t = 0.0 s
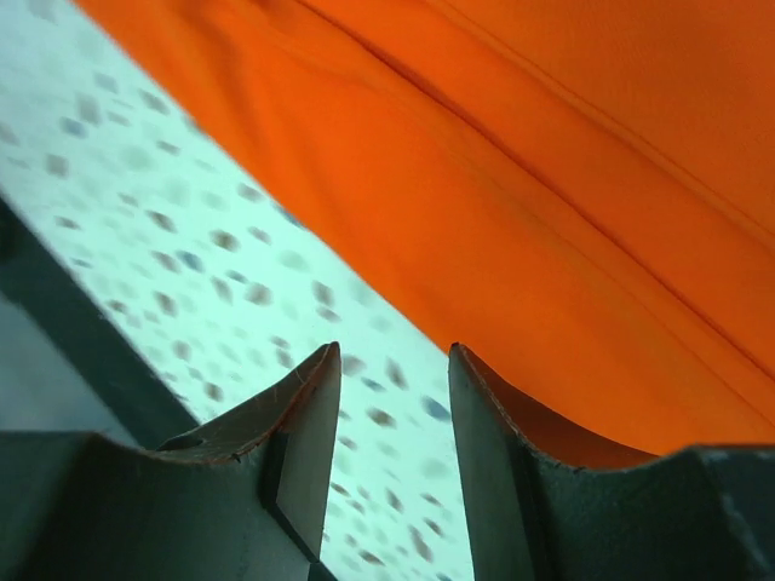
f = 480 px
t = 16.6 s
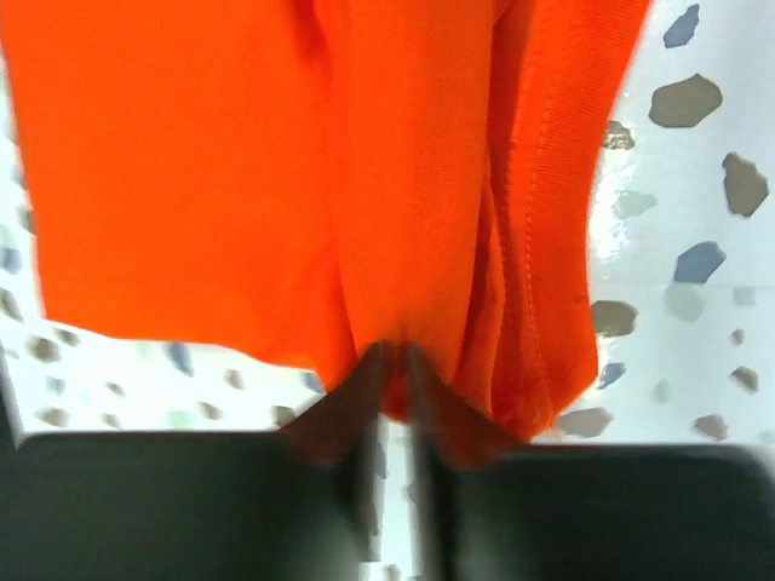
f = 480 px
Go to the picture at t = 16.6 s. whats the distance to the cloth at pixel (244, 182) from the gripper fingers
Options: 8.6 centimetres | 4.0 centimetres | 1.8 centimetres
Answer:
8.6 centimetres
